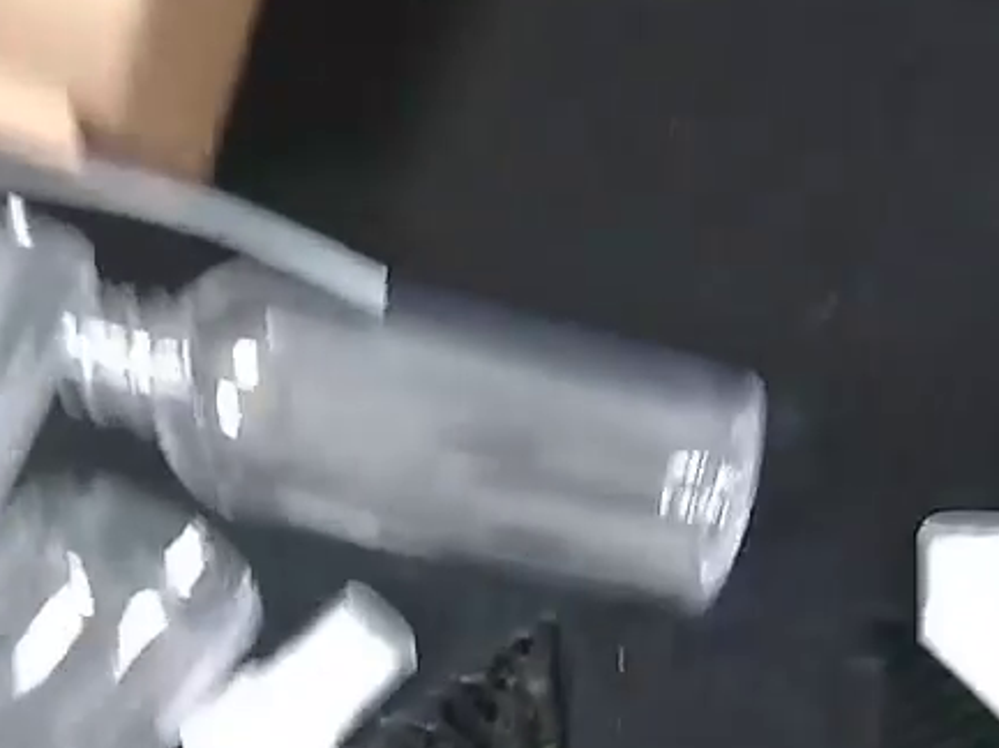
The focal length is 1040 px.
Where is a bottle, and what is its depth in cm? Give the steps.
Pixel: (455, 430)
Edge pixels: (384, 547), (433, 295)
Apparent size = √((433 - 384)² + (547 - 295)²) = 257 px
Physical size ≈ 4.9 cm
Distance = focal length · physical size / apparent size = 1040 · 4.9 / 257 = 19.8 cm
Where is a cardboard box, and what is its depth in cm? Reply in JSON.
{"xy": [167, 26], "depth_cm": 15.8}
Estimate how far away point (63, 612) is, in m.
0.197
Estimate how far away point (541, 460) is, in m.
0.195
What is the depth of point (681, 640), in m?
0.218
